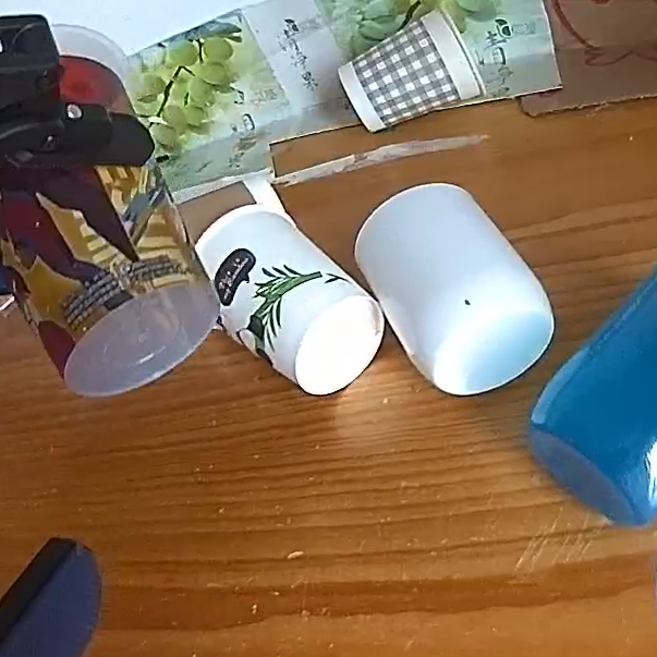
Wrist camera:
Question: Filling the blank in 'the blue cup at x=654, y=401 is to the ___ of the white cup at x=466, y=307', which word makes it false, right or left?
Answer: left

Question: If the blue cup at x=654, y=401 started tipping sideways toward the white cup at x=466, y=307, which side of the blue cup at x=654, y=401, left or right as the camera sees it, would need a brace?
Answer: left

